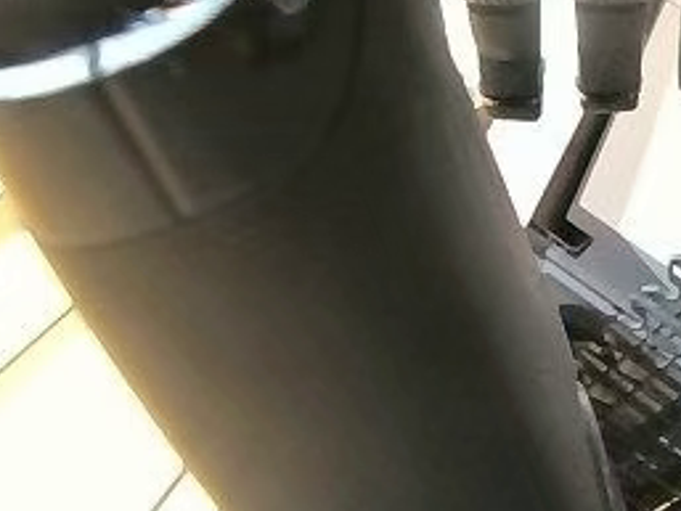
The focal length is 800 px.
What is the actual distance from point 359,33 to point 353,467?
0.037 meters

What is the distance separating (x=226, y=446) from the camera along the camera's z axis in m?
0.070

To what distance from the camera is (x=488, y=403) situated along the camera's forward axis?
6.9 cm

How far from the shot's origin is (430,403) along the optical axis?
6.7 cm

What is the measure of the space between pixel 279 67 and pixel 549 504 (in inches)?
1.98

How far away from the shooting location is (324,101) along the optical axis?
54mm

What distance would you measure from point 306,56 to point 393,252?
0.052ft

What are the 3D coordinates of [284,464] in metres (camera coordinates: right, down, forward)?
(-0.004, 0.017, 0.070)

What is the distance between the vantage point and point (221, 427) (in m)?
0.069

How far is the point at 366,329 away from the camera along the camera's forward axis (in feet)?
0.206

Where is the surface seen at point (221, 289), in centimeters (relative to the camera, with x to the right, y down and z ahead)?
(-0.8, 0.2, 6.0)

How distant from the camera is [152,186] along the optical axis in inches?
2.21

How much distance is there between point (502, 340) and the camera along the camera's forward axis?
2.69 inches

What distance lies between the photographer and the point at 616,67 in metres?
0.161

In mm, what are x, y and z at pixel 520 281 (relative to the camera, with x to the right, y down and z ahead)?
(16, 2, 70)

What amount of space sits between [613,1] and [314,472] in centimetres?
11.1
